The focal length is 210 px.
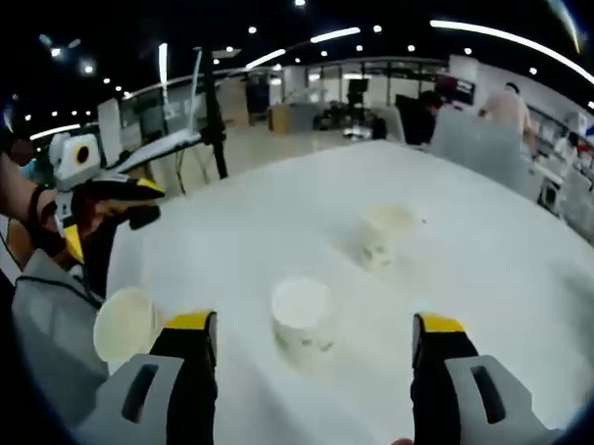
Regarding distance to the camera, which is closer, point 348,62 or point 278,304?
point 278,304

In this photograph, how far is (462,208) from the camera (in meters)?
0.40

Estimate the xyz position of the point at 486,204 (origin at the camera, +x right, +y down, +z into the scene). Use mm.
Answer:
(543, -55, 414)

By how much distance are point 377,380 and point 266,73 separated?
6.63 meters

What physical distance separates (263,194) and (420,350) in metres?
0.47

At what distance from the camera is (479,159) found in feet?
1.99

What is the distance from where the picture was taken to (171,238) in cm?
36.9

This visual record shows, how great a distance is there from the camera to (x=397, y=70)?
401.6 centimetres

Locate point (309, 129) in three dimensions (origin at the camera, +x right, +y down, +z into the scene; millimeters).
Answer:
(301, -2496, 5227)

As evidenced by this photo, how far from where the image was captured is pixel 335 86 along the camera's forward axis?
4960 millimetres

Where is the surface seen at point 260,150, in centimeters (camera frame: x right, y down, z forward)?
(-75.5, -144.9, 399.6)

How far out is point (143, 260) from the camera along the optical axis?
31.7 centimetres

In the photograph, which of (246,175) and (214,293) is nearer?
(214,293)

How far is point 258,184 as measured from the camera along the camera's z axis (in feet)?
1.79

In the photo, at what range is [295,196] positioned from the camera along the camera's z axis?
0.48m

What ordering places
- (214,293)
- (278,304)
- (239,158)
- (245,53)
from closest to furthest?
(278,304) < (214,293) < (239,158) < (245,53)

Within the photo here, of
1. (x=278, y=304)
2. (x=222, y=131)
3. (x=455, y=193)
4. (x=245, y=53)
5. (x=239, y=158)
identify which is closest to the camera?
(x=278, y=304)

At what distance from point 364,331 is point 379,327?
0.02 metres

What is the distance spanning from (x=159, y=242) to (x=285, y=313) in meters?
0.35

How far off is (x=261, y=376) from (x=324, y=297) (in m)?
0.11

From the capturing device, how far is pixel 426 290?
0.762 feet

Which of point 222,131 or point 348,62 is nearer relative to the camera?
point 222,131

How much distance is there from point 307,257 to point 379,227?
12.4cm
